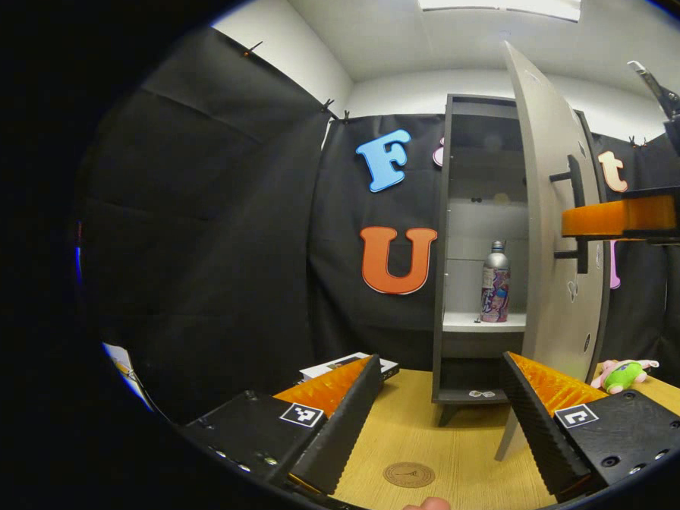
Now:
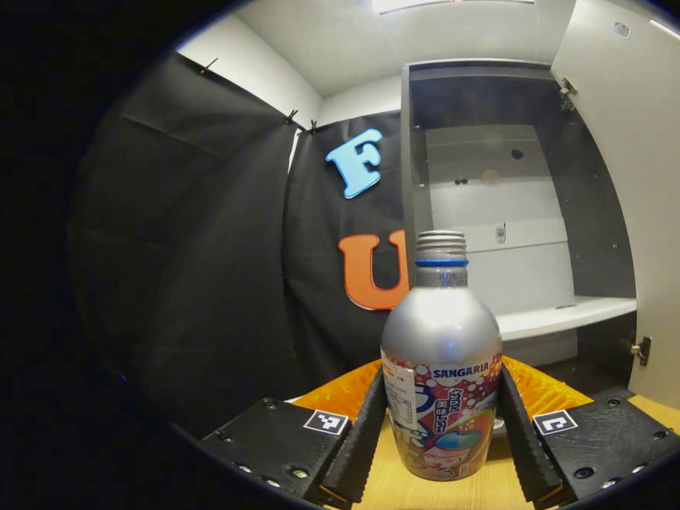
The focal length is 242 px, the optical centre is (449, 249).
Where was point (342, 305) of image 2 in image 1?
[358, 286]
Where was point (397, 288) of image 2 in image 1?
[408, 277]
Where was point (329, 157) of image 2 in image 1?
[359, 150]
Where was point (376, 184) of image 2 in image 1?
[399, 183]
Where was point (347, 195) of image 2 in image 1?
[373, 189]
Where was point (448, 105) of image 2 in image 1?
[479, 135]
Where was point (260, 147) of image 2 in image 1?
[296, 134]
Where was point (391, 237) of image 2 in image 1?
[408, 233]
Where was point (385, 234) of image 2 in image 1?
[402, 229]
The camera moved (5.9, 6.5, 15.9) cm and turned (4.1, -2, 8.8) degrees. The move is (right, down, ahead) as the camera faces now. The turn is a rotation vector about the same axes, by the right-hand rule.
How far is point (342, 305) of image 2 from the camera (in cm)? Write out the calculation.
Same point in image 1: (358, 286)
Lens distortion: too large to triangulate
Depth by eye ≈ 72.0 cm
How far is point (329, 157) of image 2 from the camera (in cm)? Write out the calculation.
Same point in image 1: (359, 150)
Lens distortion: too large to triangulate
Depth by eye ≈ 88.7 cm
